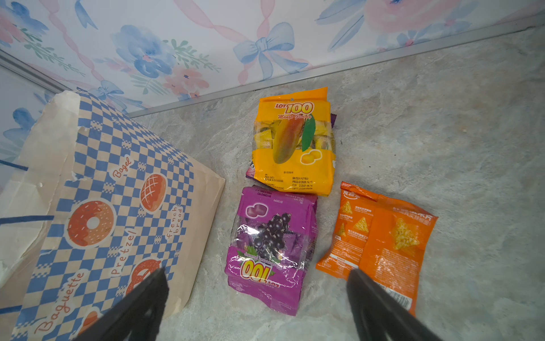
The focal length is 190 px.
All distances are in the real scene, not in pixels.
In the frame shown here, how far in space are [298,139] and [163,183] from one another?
0.23 metres

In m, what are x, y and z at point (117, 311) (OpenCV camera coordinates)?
(-0.046, 0.043, 0.063)

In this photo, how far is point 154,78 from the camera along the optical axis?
22.08 inches

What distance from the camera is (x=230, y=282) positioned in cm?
34.7

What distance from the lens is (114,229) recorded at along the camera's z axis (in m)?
0.23

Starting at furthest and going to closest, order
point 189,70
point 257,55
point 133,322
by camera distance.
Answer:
point 189,70 → point 257,55 → point 133,322

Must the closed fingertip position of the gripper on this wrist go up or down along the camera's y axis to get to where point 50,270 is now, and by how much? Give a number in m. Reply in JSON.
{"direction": "down", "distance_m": 0.041}

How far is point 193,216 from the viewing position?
0.35 m

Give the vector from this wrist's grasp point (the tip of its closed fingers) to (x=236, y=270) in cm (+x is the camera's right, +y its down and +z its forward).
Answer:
(-3.5, 10.6, 22.7)

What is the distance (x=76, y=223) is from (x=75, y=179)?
4.4 centimetres

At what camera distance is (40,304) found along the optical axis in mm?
181

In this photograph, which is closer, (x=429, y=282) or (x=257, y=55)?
(x=429, y=282)

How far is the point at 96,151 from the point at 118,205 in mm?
64

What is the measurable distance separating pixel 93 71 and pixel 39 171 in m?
0.43

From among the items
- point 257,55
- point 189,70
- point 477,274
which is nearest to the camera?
point 477,274

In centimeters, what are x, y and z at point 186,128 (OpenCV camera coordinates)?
(-21.0, -11.6, 56.3)

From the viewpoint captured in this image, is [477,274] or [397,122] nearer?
[477,274]

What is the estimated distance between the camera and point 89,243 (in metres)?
0.21

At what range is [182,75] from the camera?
1.769ft

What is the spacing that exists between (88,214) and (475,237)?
486 millimetres

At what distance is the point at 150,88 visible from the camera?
0.61 m

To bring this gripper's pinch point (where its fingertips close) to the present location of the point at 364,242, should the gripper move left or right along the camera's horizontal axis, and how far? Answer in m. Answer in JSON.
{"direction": "right", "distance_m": 0.159}

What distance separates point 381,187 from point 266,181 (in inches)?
7.68

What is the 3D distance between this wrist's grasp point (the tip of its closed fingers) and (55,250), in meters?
0.22

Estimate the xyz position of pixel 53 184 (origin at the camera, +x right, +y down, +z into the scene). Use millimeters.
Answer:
(-314, 20, 293)

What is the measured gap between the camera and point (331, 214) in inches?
13.39

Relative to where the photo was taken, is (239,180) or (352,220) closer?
(352,220)
